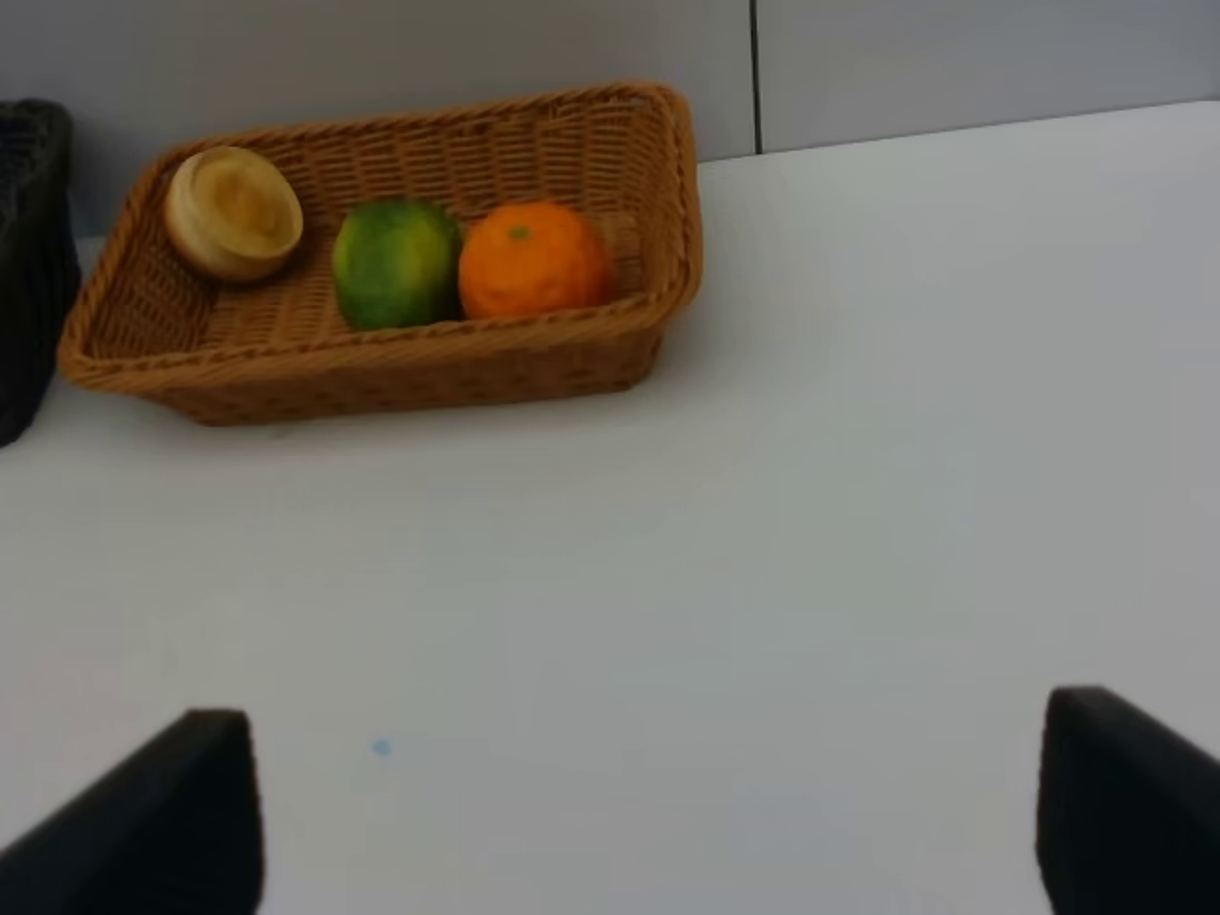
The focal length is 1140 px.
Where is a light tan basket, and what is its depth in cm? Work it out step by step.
Pixel: (382, 382)
Endpoints: (81, 293), (701, 228)
Size in the image = sqrt((701 - 81)**2 + (293 - 228)**2) = 623 px
Real size ~ 30.2 cm
Distance from the camera = focal length * real size / size in the image = 1140 * 30.2 / 623 = 55.3 cm
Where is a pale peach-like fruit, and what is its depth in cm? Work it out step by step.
Pixel: (233, 212)
Endpoints: (186, 260), (277, 169)
Size in the image = sqrt((277 - 186)**2 + (260 - 169)**2) = 129 px
Real size ~ 7.1 cm
Distance from the camera = focal length * real size / size in the image = 1140 * 7.1 / 129 = 62.7 cm
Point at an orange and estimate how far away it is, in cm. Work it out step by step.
Pixel: (536, 260)
Endpoints: (460, 270), (611, 249)
Size in the image = sqrt((611 - 460)**2 + (270 - 249)**2) = 152 px
Real size ~ 7.3 cm
Distance from the camera = focal length * real size / size in the image = 1140 * 7.3 / 152 = 54.8 cm
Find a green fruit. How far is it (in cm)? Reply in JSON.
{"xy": [397, 264], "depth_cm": 53.9}
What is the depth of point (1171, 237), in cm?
57.7
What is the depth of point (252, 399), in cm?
54.4
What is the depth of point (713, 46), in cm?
62.6
